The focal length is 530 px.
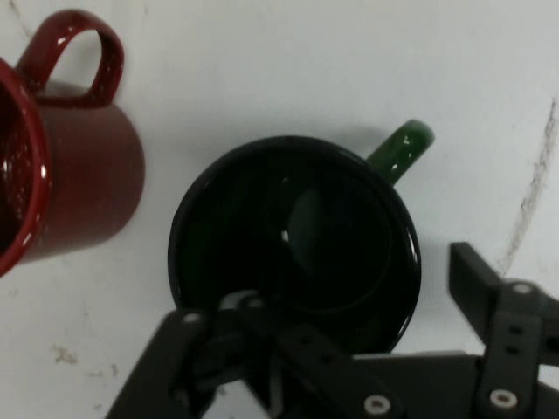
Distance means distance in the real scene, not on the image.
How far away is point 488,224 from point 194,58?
0.525 ft

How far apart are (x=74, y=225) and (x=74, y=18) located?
0.084 meters

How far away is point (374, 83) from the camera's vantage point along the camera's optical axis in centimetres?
24.5

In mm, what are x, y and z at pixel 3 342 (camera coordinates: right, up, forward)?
(-153, -74, 296)

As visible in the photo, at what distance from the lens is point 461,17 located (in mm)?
235

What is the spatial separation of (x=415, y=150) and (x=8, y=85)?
0.521 ft

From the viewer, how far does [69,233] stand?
0.732ft

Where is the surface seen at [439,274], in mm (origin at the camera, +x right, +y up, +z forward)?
(73, -30, 244)

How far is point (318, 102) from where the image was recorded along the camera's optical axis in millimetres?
251

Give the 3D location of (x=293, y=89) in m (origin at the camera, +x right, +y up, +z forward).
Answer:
(0.007, 0.057, 0.253)

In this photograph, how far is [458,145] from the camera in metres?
0.239

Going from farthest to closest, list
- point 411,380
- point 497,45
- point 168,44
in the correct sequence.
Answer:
point 168,44
point 497,45
point 411,380

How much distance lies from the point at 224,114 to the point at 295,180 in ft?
0.163

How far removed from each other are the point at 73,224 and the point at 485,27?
0.644 ft

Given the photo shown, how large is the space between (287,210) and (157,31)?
0.111 m

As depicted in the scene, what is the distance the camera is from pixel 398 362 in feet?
0.372

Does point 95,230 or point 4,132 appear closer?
point 95,230

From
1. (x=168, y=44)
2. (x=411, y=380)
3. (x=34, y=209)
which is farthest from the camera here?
(x=168, y=44)

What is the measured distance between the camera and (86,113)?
239 mm

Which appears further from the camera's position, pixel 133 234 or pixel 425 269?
pixel 133 234

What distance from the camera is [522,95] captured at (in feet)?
0.762

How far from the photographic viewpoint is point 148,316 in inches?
10.87
